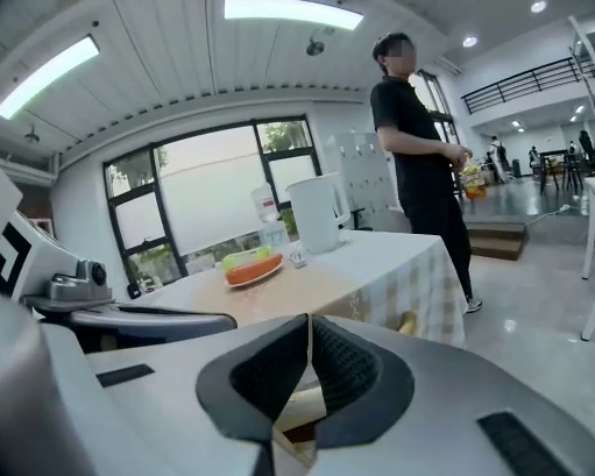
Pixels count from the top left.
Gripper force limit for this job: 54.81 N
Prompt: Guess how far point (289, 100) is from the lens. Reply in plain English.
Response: From the viewpoint of this photo, point (289, 100) is 2.33 meters away.

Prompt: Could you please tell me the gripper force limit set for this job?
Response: 54.81 N

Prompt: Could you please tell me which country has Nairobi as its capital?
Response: Kenya

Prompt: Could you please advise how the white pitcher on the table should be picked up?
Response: By its handle, keeping it upright

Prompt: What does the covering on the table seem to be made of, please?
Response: Fabric or cloth

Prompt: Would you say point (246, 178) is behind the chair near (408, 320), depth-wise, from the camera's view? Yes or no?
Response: Yes.

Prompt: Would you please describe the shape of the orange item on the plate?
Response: It is long and rounded, like a carrot or sausage.

